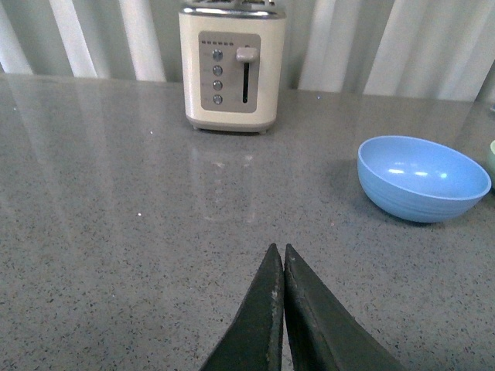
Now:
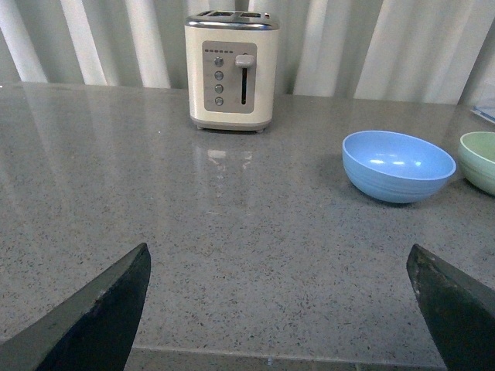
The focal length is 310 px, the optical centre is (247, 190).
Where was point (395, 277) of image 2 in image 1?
[425, 320]
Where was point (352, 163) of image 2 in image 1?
[369, 176]
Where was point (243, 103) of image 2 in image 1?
[244, 101]
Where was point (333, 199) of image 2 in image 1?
[347, 216]
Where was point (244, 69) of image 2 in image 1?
[246, 64]
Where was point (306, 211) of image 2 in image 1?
[317, 231]
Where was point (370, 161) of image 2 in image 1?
[389, 171]
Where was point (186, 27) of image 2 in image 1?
[181, 15]
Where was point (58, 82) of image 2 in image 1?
[44, 73]
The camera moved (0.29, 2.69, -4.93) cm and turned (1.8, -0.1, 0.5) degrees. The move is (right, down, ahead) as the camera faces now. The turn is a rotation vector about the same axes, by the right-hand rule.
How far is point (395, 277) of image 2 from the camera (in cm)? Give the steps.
Match in image 1: (425, 320)
Lens distortion: small
Without the rotation = (425, 320) rotated by (-1.8, 0.1, -0.5) degrees = (429, 330)
Parallax in y = 330 - 277 = 53 px
Pixels from centre = 330 - 190 = 140 px
Depth = (focal length * move down - pixels from centre * move ahead) / parallax = (310 * 2.69 - 140 * (-4.93)) / 53 = (833.9 - (-690.2)) / 53 = 1524.1 / 53 = 28.8 cm
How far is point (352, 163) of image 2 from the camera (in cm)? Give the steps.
Match in image 1: (369, 176)
Lens distortion: small
Without the rotation = (369, 176) rotated by (-1.8, 0.1, -0.5) degrees = (369, 185)
Parallax in y = 185 - 163 = 22 px
Pixels from centre = 185 - 190 = -5 px
Depth = (focal length * move down - pixels from centre * move ahead) / parallax = (310 * 2.69 - (-5) * (-4.93)) / 22 = (833.9 - 24.65) / 22 = 809.25 / 22 = 36.8 cm
